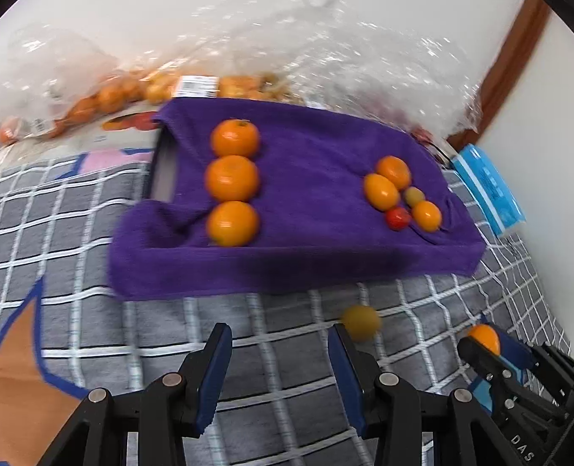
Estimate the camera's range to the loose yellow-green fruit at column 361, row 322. It's roughly 0.158 m from the lens.
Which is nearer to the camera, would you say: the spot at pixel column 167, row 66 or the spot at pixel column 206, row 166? I'd say the spot at pixel column 206, row 166.
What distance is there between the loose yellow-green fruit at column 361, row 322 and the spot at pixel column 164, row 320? The distance is about 0.127 m.
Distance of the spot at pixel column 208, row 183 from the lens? The camera is 0.192 m from the spot at pixel column 208, row 183.
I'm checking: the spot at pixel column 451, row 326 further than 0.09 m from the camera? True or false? true
